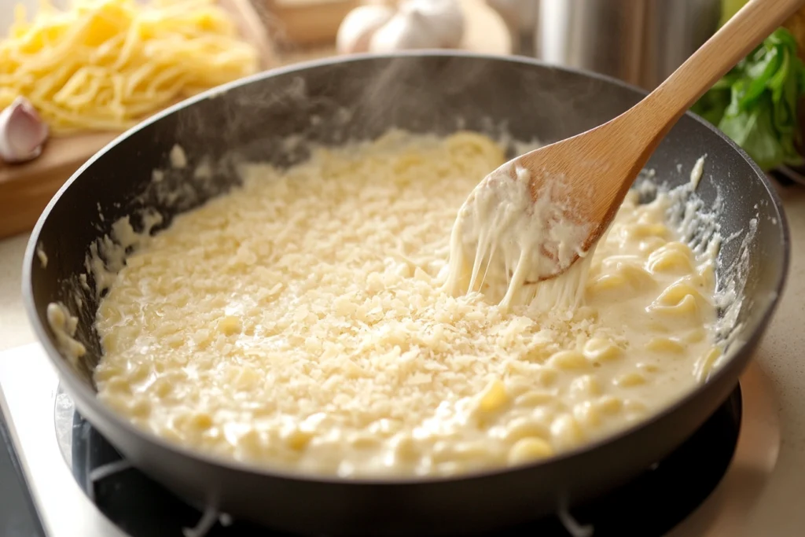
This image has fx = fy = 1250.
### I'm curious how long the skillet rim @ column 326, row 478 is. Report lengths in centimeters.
28.0

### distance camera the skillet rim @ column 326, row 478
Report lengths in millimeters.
422

